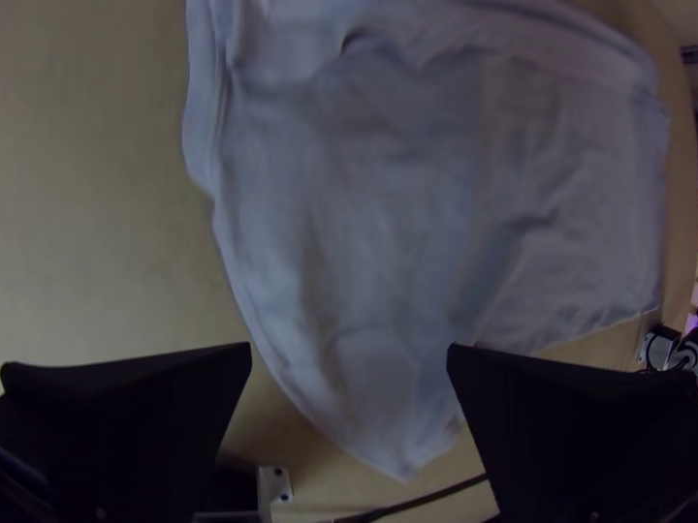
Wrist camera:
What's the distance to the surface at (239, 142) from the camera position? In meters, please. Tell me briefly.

Roughly 0.199 metres.

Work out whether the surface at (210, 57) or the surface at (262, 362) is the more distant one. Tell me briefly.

The surface at (262, 362), I'd say.

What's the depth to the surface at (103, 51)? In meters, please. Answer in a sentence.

I'd estimate 0.160 metres.

